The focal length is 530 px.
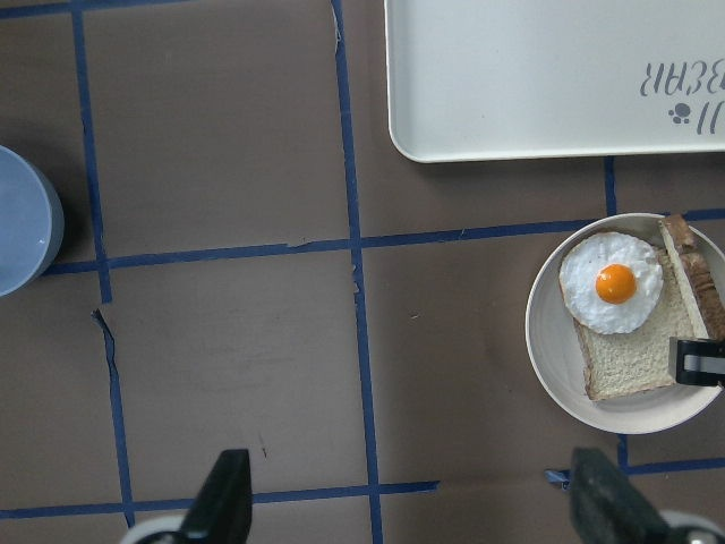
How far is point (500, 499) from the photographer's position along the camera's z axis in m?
0.503

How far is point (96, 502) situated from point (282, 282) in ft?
0.924

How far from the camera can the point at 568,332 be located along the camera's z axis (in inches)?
19.12

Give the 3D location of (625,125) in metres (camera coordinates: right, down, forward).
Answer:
(0.239, -0.137, 0.481)

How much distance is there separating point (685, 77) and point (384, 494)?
0.479 metres

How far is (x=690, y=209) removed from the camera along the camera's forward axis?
1.595 ft

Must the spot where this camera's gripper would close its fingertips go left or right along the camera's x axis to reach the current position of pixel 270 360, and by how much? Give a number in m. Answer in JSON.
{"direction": "left", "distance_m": 0.103}

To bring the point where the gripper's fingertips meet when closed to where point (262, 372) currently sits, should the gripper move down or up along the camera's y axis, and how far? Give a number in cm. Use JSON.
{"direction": "down", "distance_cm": 3.6}

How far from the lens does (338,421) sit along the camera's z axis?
1.644ft

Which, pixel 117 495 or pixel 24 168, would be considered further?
pixel 117 495

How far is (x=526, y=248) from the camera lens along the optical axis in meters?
0.489

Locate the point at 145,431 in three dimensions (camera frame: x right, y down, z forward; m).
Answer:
(-0.211, 0.151, 0.504)

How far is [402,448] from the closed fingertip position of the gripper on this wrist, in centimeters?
35.9

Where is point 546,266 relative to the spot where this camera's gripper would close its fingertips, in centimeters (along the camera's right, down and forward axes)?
(14.7, -6.4, 30.2)

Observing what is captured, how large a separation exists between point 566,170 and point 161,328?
40.7 centimetres

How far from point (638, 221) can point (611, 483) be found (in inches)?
15.66

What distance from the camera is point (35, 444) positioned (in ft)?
1.659

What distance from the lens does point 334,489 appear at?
19.88 inches

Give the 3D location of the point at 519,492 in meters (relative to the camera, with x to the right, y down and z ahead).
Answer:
(0.147, 0.209, 0.503)

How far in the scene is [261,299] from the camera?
495 millimetres

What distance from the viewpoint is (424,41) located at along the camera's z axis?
0.478 m

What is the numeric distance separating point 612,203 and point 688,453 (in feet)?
0.820

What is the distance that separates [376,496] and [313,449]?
7.6cm
